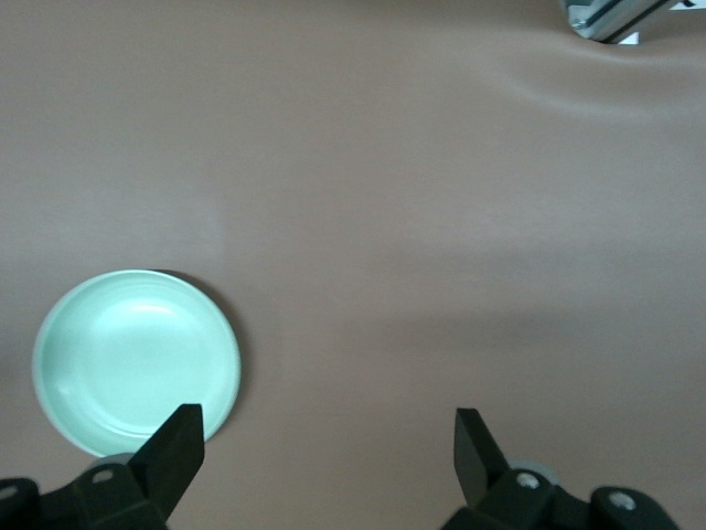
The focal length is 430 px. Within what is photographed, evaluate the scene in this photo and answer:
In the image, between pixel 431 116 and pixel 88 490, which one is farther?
pixel 431 116

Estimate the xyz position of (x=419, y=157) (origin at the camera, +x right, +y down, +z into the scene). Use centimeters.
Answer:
(6.8, -12.1, 46.2)

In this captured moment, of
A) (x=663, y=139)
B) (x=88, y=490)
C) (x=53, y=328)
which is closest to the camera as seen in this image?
(x=88, y=490)

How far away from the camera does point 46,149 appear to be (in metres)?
0.435

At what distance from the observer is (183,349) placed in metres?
0.449

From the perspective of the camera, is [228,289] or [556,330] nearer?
[228,289]

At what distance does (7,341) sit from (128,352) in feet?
0.412

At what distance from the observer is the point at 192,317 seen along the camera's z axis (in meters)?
0.447

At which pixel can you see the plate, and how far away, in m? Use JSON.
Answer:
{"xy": [137, 363], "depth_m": 0.447}

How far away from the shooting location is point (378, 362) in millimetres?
469

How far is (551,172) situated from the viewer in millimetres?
473

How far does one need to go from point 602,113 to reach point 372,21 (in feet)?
0.901

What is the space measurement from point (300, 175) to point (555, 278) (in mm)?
305

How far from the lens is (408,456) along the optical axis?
18.80 inches

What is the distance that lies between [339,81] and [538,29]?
227mm

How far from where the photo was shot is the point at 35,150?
1.425 feet

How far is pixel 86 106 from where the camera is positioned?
436mm

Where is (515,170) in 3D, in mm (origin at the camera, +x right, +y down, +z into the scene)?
(176, -109, 470)
